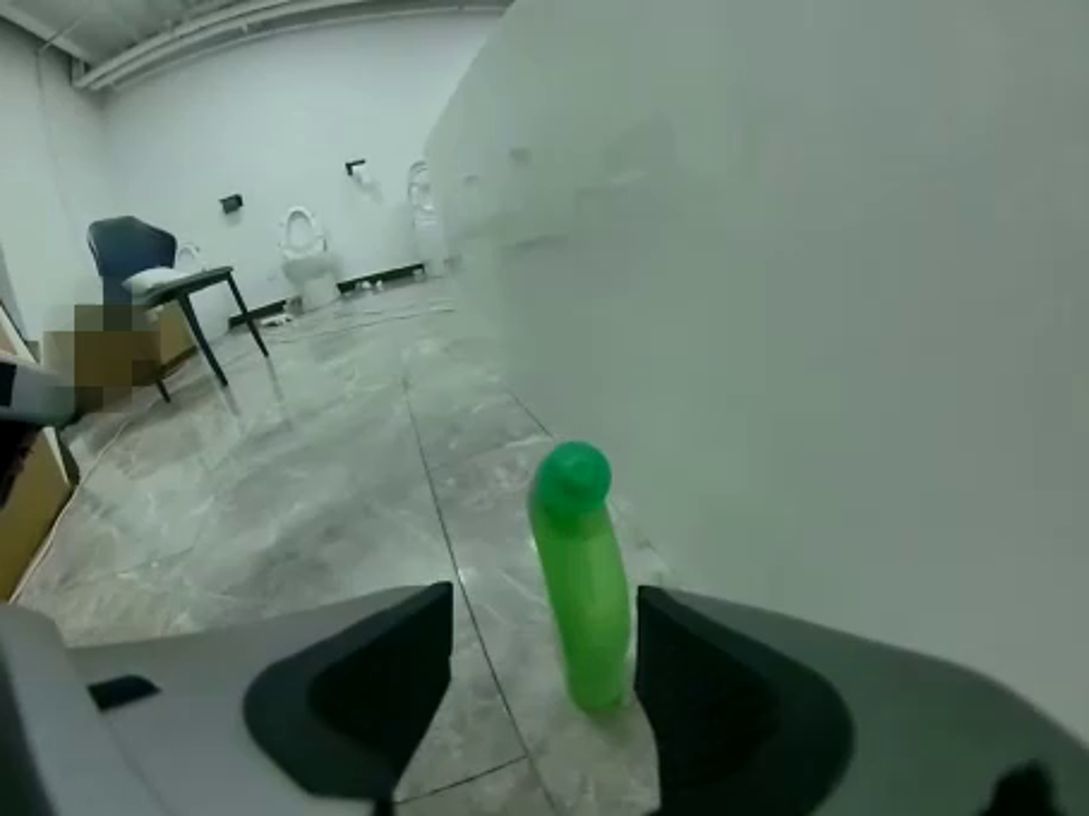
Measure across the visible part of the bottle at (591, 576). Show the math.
Actual size ≈ 4.4 cm
Endpoints: (544, 584), (625, 571)
Size in the image = √((625 − 544)² + (584 − 571)²) = 82 px
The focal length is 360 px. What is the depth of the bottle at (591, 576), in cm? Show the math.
Depth = focal length × actual size / size in the image = 360 × 4.4 / 82 = 19.3 cm
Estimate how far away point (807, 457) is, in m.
0.185
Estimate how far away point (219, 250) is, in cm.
253.1
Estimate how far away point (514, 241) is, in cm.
49.2
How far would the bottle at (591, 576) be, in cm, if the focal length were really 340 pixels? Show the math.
Depth = focal length × actual size / size in the image = 340 × 4.4 / 82 = 18.2 cm
